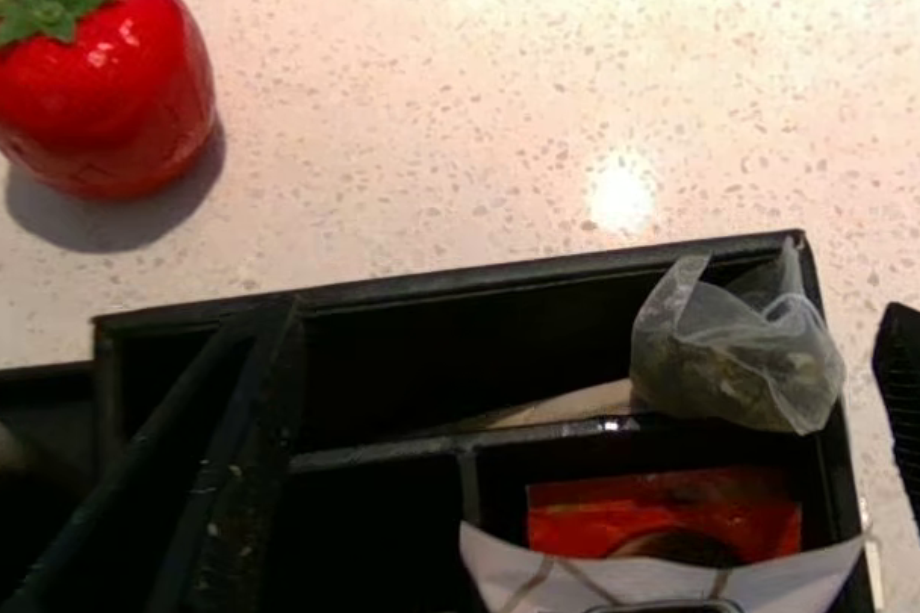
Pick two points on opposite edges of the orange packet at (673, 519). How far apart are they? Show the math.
Actual span ~ 6.1 cm
Opposite edges: (525, 532), (801, 509)
Apparent span = sqrt((801 - 525)**2 + (532 - 509)**2) = 277 px
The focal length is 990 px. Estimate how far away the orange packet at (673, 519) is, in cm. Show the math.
Distance = focal length * actual span / apparent span = 990 * 6.1 / 277 = 21.8 cm
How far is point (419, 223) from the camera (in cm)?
33.0
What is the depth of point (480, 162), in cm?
33.5
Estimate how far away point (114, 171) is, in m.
0.313
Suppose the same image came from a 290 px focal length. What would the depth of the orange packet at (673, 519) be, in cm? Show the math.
Distance = focal length * actual span / apparent span = 290 * 6.1 / 277 = 6.4 cm
